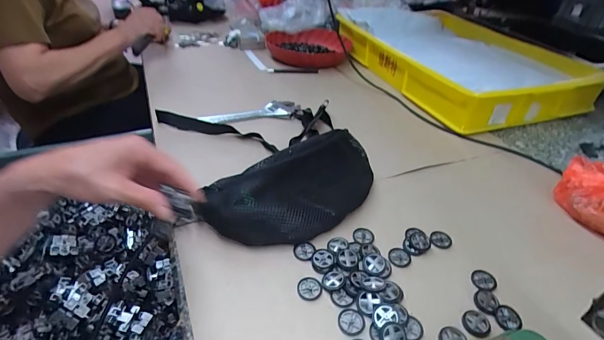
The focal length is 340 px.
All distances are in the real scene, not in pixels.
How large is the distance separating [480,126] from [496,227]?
0.270 meters

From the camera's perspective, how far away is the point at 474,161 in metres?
0.611

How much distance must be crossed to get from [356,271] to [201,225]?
0.672ft

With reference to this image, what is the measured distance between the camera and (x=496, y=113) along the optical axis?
672 millimetres

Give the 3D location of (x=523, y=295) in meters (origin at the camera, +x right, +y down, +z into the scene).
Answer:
(0.252, 0.142, 0.391)

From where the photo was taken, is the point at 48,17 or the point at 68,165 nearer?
the point at 68,165

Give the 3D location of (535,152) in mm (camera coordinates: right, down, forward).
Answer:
(444, -34, 654)

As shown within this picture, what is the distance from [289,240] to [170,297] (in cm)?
17.3

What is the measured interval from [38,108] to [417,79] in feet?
2.836

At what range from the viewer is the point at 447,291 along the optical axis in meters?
0.389

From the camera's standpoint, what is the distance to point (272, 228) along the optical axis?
1.376ft

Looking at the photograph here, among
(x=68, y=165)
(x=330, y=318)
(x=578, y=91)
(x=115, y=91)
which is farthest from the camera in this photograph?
(x=115, y=91)

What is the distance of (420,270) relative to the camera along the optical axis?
0.416 m

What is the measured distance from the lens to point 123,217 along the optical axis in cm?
54.9

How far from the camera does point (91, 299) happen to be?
16.68 inches

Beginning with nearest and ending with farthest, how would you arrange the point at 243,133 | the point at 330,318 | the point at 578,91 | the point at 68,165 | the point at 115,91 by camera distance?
the point at 68,165, the point at 330,318, the point at 243,133, the point at 578,91, the point at 115,91

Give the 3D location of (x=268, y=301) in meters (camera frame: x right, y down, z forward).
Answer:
(-0.036, 0.142, 0.371)

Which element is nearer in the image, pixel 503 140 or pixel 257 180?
pixel 257 180

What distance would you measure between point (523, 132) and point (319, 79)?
0.487 metres

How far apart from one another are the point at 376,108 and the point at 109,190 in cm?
61.6

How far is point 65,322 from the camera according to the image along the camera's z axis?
1.314ft

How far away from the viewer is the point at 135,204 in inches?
12.41

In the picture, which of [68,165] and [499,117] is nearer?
[68,165]
